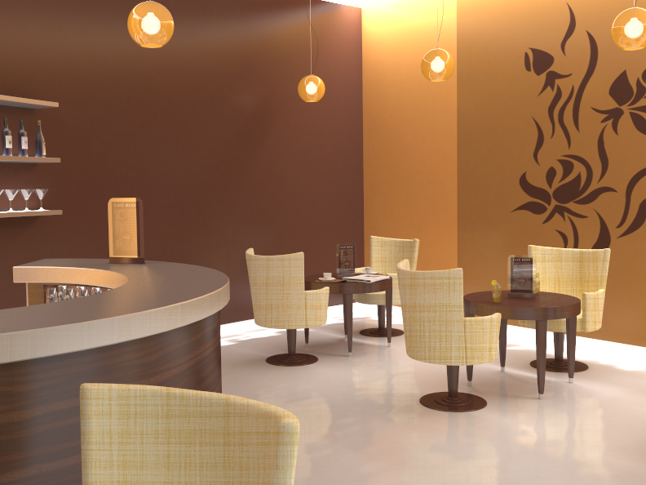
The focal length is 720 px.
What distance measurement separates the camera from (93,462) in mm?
2011

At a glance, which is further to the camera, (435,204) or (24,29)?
(435,204)

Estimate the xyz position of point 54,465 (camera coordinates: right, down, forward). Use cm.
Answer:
(-94, 78, 253)

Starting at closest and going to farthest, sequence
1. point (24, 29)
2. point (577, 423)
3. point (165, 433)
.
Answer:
point (165, 433) → point (577, 423) → point (24, 29)

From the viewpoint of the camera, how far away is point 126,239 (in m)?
4.54

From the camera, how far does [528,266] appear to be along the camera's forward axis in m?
5.66

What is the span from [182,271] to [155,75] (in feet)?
11.7

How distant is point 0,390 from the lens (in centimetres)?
240

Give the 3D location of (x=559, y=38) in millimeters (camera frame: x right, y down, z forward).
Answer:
(2277, -1957, 6962)

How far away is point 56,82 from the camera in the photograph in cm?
608

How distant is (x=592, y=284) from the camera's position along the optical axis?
631 centimetres

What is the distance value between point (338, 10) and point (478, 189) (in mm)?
2875

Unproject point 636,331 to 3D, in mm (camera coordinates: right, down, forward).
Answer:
(2816, 794, 6565)

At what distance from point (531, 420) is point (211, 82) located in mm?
4713

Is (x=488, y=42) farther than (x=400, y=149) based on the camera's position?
No

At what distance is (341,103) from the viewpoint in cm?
889

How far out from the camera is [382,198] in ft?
29.3

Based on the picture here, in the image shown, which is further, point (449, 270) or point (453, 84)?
point (453, 84)

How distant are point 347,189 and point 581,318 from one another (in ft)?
12.3

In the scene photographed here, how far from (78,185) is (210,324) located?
349 centimetres

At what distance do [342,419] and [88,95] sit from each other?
3652 millimetres

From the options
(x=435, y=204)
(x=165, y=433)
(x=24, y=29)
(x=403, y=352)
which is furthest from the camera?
(x=435, y=204)

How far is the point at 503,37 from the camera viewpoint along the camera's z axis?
7.45 meters
